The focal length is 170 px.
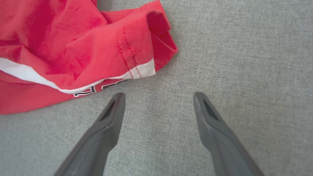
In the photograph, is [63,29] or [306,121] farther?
[63,29]

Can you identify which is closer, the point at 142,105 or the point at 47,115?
the point at 142,105

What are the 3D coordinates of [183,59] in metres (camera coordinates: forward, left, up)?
(0.135, -0.021, 0.023)

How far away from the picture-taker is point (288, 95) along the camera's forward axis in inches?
4.01

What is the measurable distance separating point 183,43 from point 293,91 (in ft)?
0.27

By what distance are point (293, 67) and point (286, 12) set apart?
4.4 centimetres

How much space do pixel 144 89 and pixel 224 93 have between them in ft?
0.20

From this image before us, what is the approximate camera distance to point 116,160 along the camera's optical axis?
0.449 feet

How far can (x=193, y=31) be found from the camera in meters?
0.14

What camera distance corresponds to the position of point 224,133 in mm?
76

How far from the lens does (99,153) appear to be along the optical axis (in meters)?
0.07

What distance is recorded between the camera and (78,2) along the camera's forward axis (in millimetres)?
165

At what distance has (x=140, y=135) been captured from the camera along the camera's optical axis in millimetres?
133

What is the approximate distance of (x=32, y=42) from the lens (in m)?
0.18

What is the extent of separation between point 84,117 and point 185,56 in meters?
0.10

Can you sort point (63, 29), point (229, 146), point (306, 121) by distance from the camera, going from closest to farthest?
point (229, 146), point (306, 121), point (63, 29)

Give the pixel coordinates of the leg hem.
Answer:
(154, 33)

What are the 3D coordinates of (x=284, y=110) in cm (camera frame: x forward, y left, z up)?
(10.1, -7.7, -1.4)
